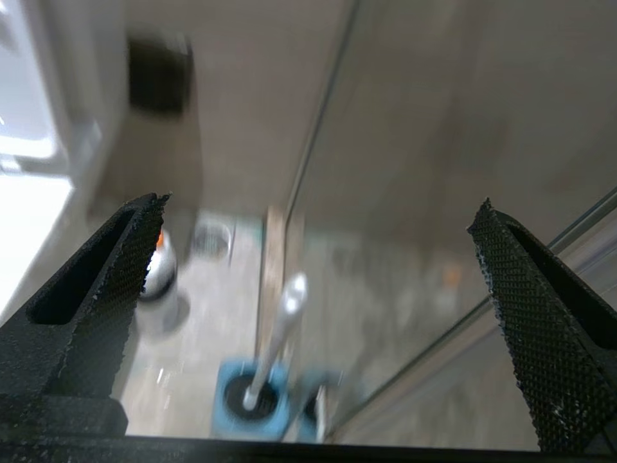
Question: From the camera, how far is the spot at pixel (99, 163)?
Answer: Roughly 494 mm.

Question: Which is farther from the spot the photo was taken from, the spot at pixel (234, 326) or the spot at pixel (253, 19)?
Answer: The spot at pixel (234, 326) is more distant.

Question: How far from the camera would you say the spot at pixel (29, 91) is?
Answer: 348 mm, roughly.

